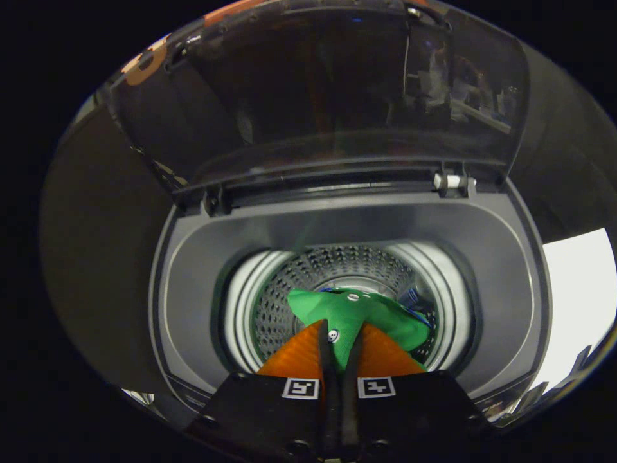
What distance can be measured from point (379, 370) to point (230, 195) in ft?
0.809

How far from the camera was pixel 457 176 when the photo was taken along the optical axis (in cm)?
17.7

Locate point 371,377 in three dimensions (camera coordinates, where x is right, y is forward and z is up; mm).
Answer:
(24, 67, -76)

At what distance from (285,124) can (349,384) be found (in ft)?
0.712

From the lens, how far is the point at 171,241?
217mm

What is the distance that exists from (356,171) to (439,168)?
0.095m

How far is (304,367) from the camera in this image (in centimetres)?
8.0

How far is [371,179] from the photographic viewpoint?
20.6cm

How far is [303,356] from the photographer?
0.298 feet

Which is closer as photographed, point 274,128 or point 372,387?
point 372,387

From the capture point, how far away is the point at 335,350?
9.7 centimetres

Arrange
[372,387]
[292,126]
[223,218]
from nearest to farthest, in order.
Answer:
[372,387]
[292,126]
[223,218]

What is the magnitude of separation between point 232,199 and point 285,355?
8.01 inches

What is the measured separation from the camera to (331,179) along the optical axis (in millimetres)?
212

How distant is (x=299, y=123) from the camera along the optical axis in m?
0.165

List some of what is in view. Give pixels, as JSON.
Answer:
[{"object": "washing machine", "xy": [194, 283]}, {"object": "garment", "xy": [362, 318]}, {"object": "lid", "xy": [337, 96]}]

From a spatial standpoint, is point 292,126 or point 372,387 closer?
point 372,387

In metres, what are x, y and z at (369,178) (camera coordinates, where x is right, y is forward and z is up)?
(0.063, 0.206, 0.065)
